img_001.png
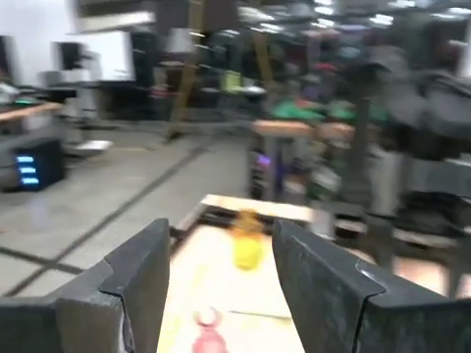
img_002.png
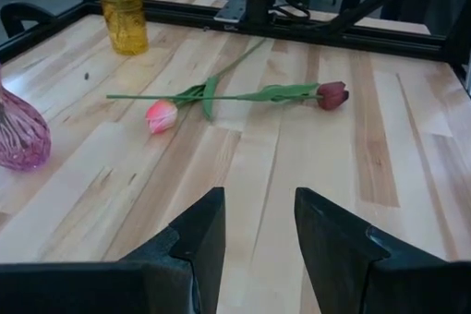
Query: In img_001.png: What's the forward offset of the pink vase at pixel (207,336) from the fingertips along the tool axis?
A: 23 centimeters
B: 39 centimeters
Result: A: 23 centimeters
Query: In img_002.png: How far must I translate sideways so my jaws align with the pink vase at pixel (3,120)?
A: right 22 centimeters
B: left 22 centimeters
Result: B: left 22 centimeters
